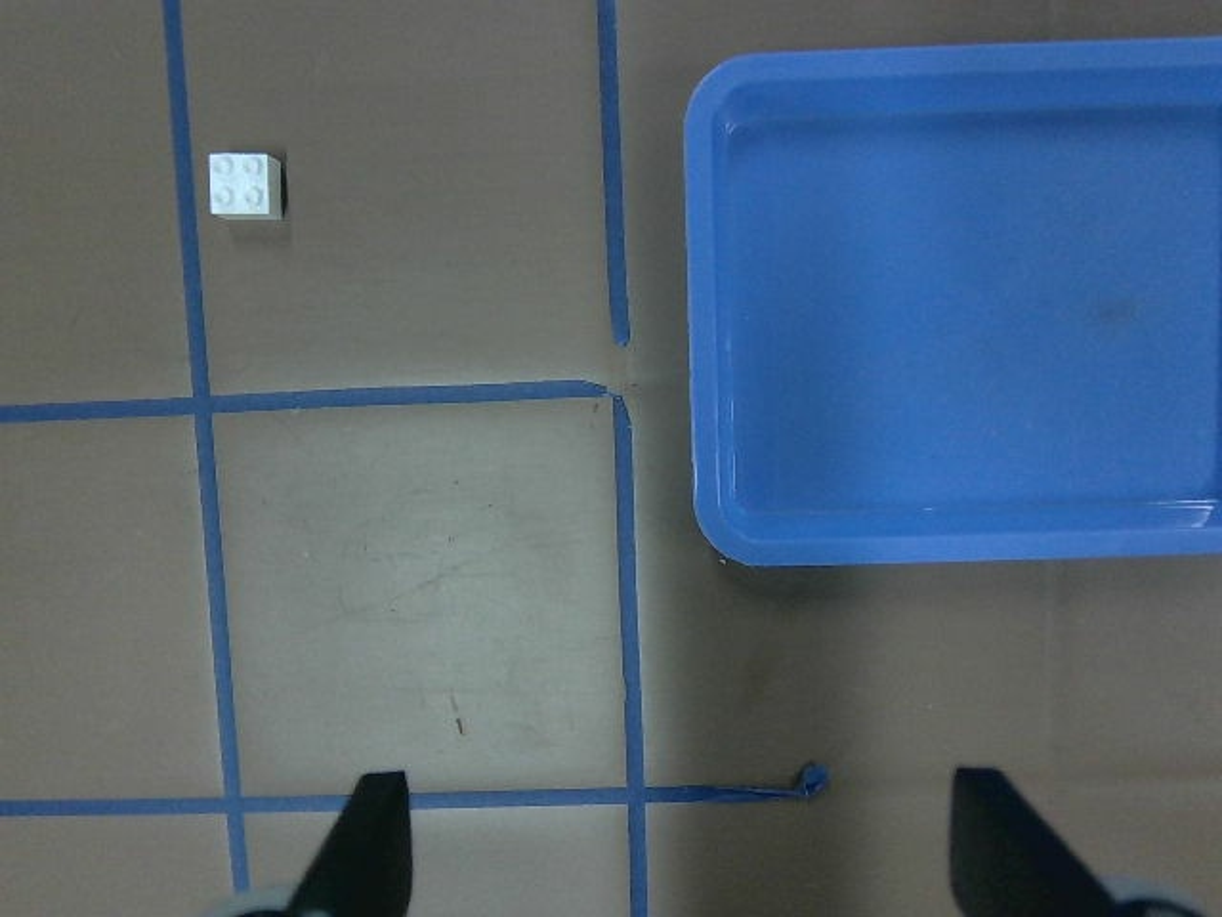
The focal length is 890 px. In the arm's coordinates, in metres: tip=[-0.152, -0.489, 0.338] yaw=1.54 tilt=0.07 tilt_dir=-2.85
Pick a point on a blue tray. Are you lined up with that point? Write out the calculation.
Blue tray: at (957, 253)
Spot straight below the gripper: (656, 533)
Error right in the image ≈ 0.168 m
Error up in the image ≈ 0.153 m
Image right, in the arm's axes = (cos(yaw), sin(yaw)) = (cos(1.54), sin(1.54)) = (0.031, 1.000)
Image up, in the arm's axes = (-sin(yaw), cos(yaw)) = (-1.000, 0.031)
Move = error right × image right + error up × image up = 0.168 × (0.031, 1.000) + 0.153 × (-1.000, 0.031) = (-0.148, 0.173) m
Goal = tip + move = (-0.152, -0.489) + (-0.148, 0.173) = (-0.300, -0.316) m
Length of the move = √((-0.148)² + 0.173²) = 0.228 m
Lined up (within 0.02 m)? 0.228 ≥ 0.02, so no
